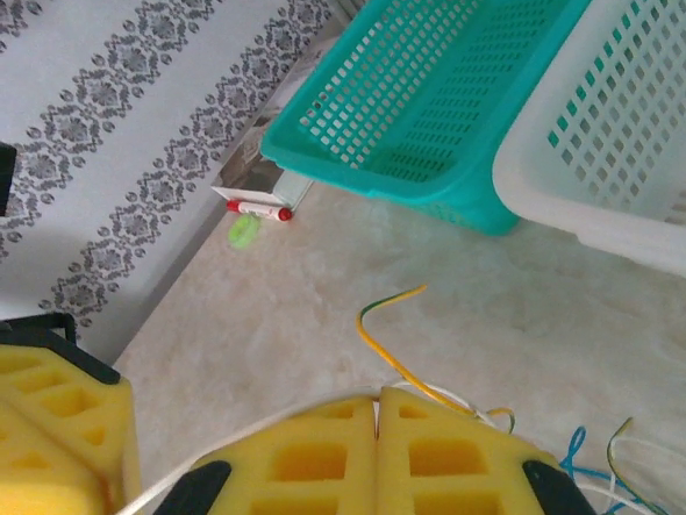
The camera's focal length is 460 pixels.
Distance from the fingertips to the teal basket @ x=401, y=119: forty-three centimetres.
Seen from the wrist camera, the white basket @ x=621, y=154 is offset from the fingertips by fourteen centimetres right.
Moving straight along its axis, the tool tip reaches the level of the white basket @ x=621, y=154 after eighteen centimetres.
